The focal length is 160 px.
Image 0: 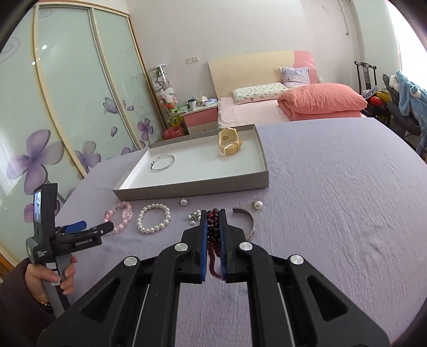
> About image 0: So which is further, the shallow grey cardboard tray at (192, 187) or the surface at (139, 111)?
the surface at (139, 111)
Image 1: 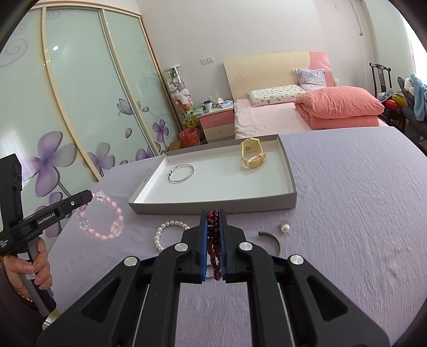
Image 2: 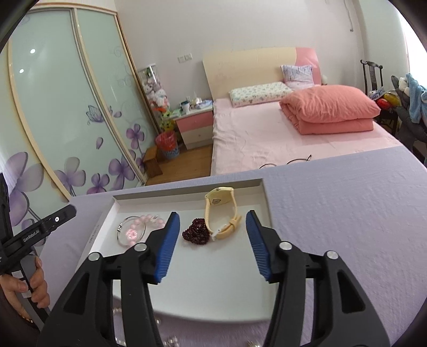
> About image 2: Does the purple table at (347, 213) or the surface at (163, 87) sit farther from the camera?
the surface at (163, 87)
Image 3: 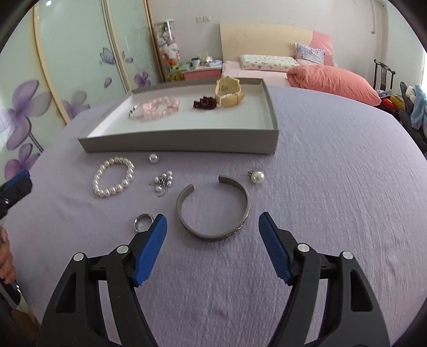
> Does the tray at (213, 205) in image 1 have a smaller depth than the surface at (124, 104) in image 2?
yes
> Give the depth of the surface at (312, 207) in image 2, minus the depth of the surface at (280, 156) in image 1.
-4.9 inches
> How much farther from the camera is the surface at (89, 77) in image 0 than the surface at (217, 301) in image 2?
31.6 inches
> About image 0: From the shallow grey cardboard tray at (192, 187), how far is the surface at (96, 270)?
roughly 9.4 inches
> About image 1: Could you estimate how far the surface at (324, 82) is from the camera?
roughly 60.2 inches
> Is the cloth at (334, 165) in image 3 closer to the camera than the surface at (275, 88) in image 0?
yes
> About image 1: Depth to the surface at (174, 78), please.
roughly 72.6 inches
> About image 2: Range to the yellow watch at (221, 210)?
roughly 10.5 inches
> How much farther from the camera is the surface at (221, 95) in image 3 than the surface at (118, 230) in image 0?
1.7 inches
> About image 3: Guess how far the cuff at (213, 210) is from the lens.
roughly 5.8 inches
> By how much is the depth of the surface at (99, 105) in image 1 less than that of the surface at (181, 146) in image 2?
42.2 inches
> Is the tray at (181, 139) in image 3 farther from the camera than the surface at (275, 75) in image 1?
no
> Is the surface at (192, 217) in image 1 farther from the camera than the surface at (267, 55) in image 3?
no
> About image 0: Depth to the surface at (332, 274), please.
roughly 4.9 inches
